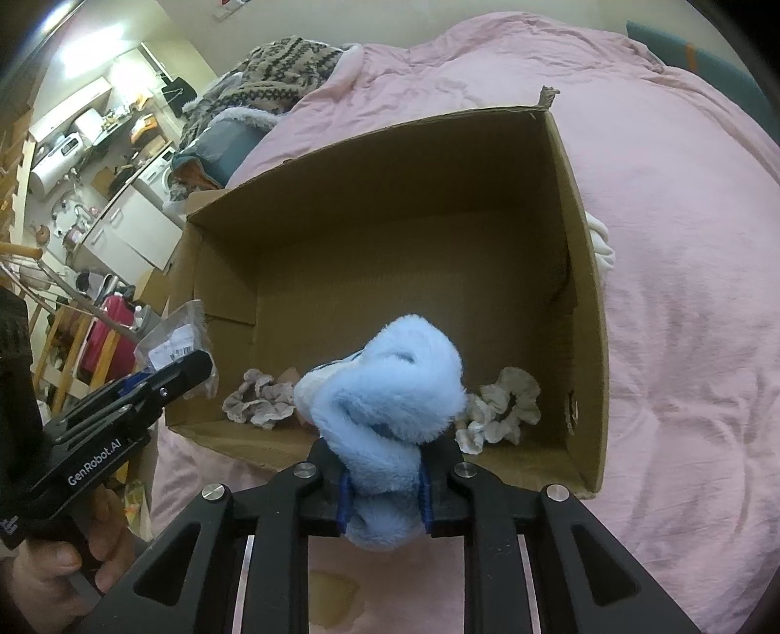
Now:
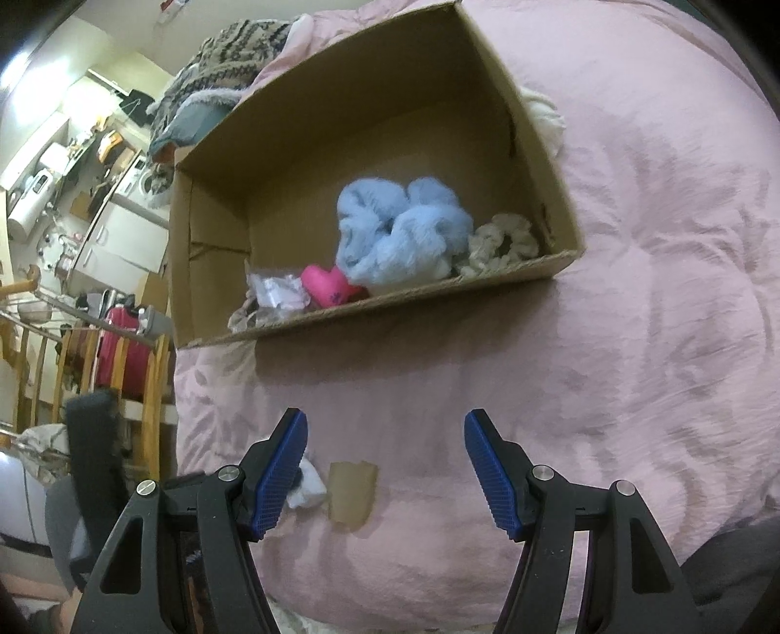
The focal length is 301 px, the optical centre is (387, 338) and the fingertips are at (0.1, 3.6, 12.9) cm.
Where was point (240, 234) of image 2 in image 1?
[246, 303]
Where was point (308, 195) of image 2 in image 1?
[321, 287]
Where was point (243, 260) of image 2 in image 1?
[246, 332]
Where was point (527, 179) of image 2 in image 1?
[563, 342]
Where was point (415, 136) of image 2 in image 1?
[451, 249]
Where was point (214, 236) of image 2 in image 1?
[218, 305]
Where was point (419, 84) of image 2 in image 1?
[471, 191]
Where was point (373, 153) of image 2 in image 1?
[404, 258]
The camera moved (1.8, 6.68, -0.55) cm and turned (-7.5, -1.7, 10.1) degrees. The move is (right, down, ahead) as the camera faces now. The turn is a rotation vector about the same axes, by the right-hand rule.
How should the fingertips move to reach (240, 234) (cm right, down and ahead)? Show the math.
In image 1: (246, 303)
Lens distortion: too large to triangulate
Estimated depth ≈ 28.3 cm
Right of the camera ≈ -15.9 cm
Down from the camera ≈ -11.2 cm
From the fingertips = (right, down, depth) - fingertips = (-15.9, -11.2, 28.3) - (0.1, 3.6, 12.9) = (-16.0, -14.8, 15.4) cm
Between the fingers? no
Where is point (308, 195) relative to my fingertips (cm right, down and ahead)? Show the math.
In image 1: (321, 287)
Lens distortion: too large to triangulate
Estimated depth ≈ 26.0 cm
Right of the camera ≈ -7.6 cm
Down from the camera ≈ -13.8 cm
From the fingertips = (right, down, depth) - fingertips = (-7.6, -13.8, 26.0) - (0.1, 3.6, 12.9) = (-7.7, -17.4, 13.1) cm
Between the fingers? no
